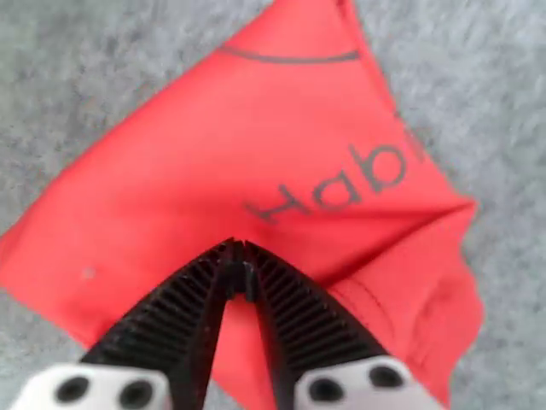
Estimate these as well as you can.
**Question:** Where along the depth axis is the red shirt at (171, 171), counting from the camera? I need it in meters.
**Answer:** Roughly 0.128 m.

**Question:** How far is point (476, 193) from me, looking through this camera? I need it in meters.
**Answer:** Somewhere near 0.144 m.

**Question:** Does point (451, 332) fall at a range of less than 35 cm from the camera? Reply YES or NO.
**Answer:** YES.

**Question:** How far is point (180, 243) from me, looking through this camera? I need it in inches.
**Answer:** Approximately 5.6 in.

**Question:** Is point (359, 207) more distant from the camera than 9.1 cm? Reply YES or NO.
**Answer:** YES.

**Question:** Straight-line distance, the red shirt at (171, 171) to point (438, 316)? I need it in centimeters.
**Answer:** My estimate is 11.5 cm.

